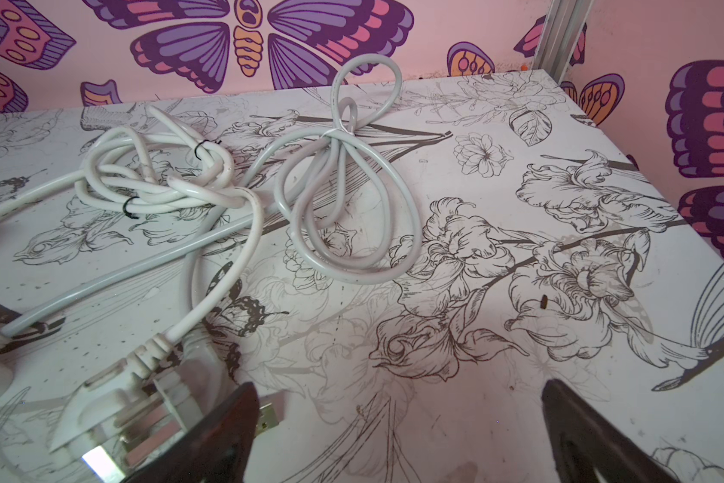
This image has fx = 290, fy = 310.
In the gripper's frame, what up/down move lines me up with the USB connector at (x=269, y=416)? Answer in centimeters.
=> You'd move 5.9 cm down.
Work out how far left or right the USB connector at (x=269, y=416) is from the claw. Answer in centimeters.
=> Should be 6.9 cm left.
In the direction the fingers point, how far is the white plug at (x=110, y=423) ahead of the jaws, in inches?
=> Around 0.7 in to go.
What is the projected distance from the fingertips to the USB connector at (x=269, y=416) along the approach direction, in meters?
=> Close to 0.032 m.
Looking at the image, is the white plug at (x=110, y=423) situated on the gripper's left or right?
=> The answer is left.
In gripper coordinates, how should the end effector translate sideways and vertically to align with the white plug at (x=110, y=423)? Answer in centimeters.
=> Move the gripper 13.0 cm left and 4.1 cm down.
